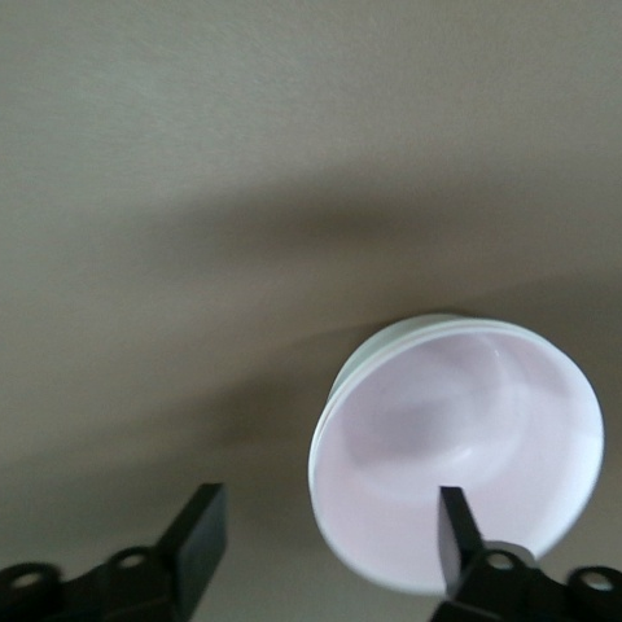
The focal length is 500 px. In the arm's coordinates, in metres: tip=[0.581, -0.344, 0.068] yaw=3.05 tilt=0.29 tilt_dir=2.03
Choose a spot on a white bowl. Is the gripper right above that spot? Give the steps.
White bowl: pixel (357, 368)
Where the gripper would land: (321, 442)
Offset right in the image ≈ 0.017 m
Offset up in the image ≈ 0.024 m
Image right, in the arm's axes = (cos(yaw), sin(yaw)) = (cos(3.05), sin(3.05)) = (-0.996, 0.091)
Image up, in the arm's axes = (-sin(yaw), cos(yaw)) = (-0.091, -0.996)
Move = offset right × image right + offset up × image up = 0.017 × (-0.996, 0.091) + 0.024 × (-0.091, -0.996) = (-0.019, -0.022) m
New position = tip + move = (0.581, -0.344) + (-0.019, -0.022) = (0.562, -0.366) m
Length of the move = √((-0.019)² + (-0.022)²) = 0.029 m
Lined up (within 0.02 m)? 0.029 ≥ 0.02, so no
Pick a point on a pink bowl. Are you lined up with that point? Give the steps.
Pink bowl: pixel (463, 454)
Where the gripper would land: (321, 442)
Offset right in the image ≈ 0.073 m
Offset up in the image ≈ -0.039 m
Image right, in the arm's axes = (cos(yaw), sin(yaw)) = (cos(3.05), sin(3.05)) = (-0.996, 0.091)
Image up, in the arm's axes = (-sin(yaw), cos(yaw)) = (-0.091, -0.996)
Move = offset right × image right + offset up × image up = 0.073 × (-0.996, 0.091) + (-0.039) × (-0.091, -0.996) = (-0.069, 0.045) m
New position = tip + move = (0.581, -0.344) + (-0.069, 0.045) = (0.512, -0.299) m
Length of the move = √((-0.069)² + 0.045²) = 0.082 m
Lined up (within 0.02 m)? 0.082 ≥ 0.02, so no
